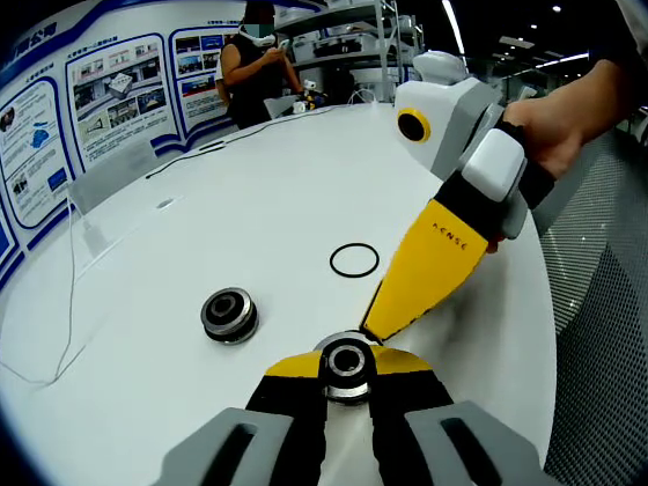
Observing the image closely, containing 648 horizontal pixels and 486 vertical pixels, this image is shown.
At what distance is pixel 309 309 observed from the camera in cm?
17.5

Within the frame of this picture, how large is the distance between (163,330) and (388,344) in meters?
0.18

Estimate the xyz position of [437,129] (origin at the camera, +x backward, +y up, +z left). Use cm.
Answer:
(-13.5, 7.4, -7.3)

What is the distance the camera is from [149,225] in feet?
1.16

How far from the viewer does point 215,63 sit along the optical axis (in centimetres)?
175.6

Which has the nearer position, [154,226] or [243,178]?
[154,226]

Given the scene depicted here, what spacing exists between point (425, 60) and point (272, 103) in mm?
1477

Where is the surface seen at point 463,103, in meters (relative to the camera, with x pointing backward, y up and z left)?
(-0.110, 0.082, -0.080)

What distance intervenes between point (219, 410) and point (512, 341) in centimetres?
19.2

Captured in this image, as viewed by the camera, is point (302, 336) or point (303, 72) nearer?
point (302, 336)

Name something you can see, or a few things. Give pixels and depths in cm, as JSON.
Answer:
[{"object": "metal wheel", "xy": [347, 362], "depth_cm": 12.0}, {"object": "person", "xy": [249, 65], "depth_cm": 113.4}]

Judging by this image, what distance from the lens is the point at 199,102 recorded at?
1.82 meters

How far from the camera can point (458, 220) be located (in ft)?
0.27

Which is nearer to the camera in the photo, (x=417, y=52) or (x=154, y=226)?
(x=154, y=226)

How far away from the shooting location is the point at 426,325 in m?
0.15

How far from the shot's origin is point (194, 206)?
375 mm

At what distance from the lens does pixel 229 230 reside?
285 millimetres

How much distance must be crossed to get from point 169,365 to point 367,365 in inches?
5.79
